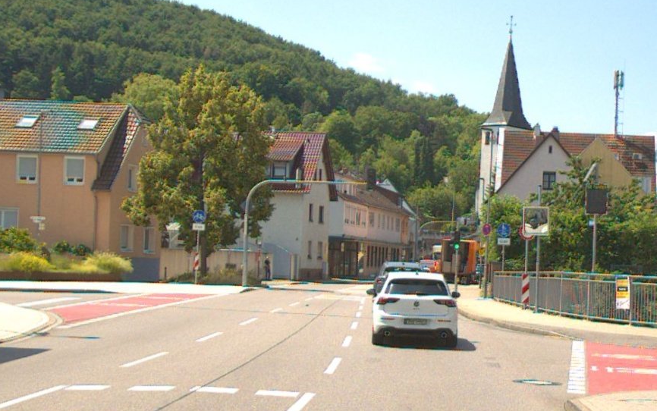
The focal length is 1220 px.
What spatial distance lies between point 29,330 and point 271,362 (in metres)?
8.66

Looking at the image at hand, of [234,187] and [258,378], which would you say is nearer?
[258,378]

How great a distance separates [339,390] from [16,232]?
173 feet

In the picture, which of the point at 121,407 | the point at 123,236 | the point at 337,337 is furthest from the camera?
the point at 123,236

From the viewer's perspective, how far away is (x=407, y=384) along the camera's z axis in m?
16.8

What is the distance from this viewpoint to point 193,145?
220 ft

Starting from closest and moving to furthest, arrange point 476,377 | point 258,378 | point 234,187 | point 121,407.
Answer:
point 121,407 < point 258,378 < point 476,377 < point 234,187

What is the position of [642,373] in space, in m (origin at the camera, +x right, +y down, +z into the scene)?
(5.30, 2.72, 20.28)

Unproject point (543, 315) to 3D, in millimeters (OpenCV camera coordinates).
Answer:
(6474, 3140, 36486)

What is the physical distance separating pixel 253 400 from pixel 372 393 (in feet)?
6.14

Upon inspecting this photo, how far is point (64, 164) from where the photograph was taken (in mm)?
69794

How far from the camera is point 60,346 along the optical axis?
902 inches

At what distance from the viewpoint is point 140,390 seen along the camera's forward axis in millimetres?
14815

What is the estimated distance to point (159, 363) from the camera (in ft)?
61.9

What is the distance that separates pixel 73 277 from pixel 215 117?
16389 millimetres

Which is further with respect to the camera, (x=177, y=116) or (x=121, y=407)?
(x=177, y=116)

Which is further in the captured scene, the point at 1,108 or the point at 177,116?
the point at 1,108

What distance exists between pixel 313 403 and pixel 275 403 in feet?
1.43

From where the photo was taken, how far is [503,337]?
27962 millimetres

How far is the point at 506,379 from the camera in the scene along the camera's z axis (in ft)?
60.5

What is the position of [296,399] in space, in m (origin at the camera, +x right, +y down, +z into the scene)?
(-0.37, 2.13, 14.24)

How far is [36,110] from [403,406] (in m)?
63.2

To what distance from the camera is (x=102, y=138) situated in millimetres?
70592
